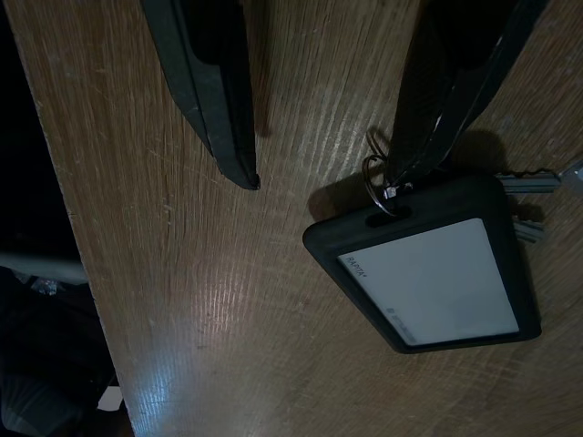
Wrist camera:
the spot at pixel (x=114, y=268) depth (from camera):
18.4 centimeters.
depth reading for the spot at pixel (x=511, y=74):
9.6 centimeters.
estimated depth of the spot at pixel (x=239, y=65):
8.1 centimeters.
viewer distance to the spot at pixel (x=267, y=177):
13.3 centimeters.
